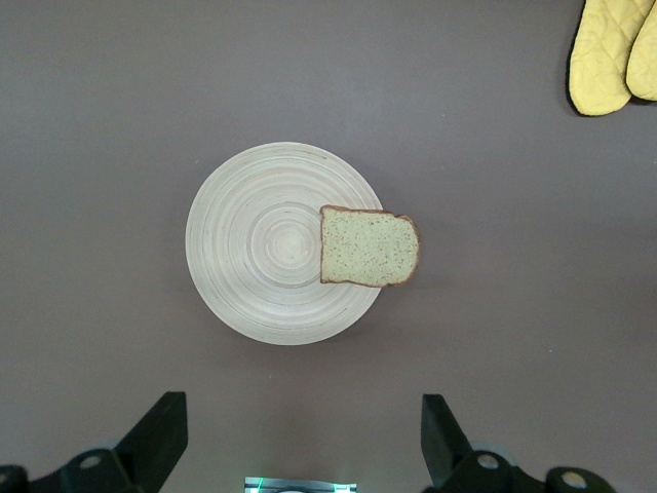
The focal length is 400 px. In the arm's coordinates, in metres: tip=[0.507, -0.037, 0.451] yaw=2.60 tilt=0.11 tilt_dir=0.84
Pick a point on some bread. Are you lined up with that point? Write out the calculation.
Bread: at (371, 247)
Where the gripper would land: (330, 235)
Gap right in the picture ≈ 0.057 m
Gap up in the picture ≈ -0.015 m
Picture right, in the arm's axes = (cos(yaw), sin(yaw)) = (cos(2.60), sin(2.60)) = (-0.857, 0.516)
Picture up, in the arm's axes = (-sin(yaw), cos(yaw)) = (-0.516, -0.857)
Move = gap right × picture right + gap up × picture up = 0.057 × (-0.857, 0.516) + (-0.015) × (-0.516, -0.857) = (-0.041, 0.042) m
Goal = tip + move = (0.507, -0.037) + (-0.041, 0.042) = (0.466, 0.005) m
Distance to move = √((-0.041)² + 0.042²) = 0.059 m
Lined up (within 0.02 m)? 0.059 ≥ 0.02, so no
